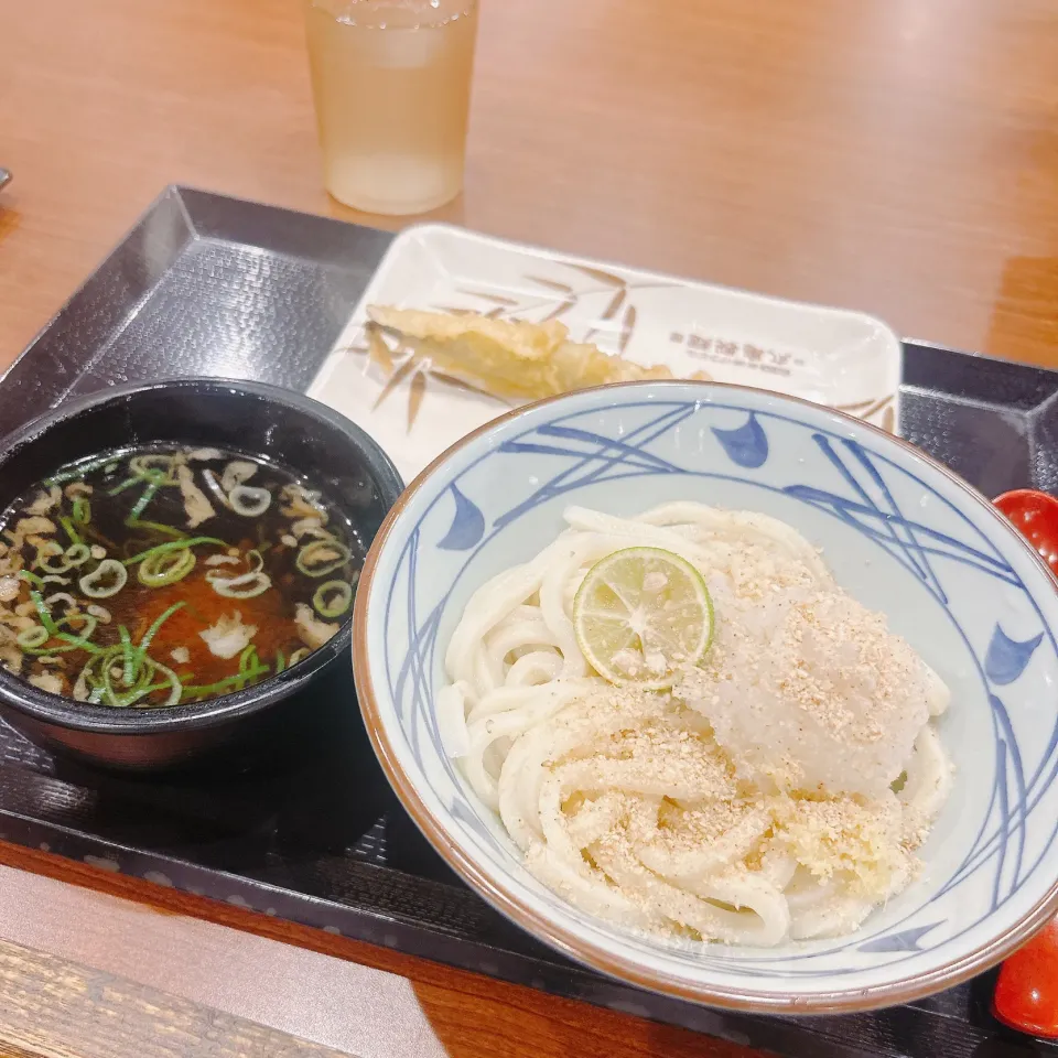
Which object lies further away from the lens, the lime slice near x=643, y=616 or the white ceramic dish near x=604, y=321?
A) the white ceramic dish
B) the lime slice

A)

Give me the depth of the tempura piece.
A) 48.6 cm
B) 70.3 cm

A)

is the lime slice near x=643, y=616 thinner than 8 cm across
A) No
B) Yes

B)

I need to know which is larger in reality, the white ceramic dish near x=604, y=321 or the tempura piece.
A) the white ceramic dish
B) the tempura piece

A)

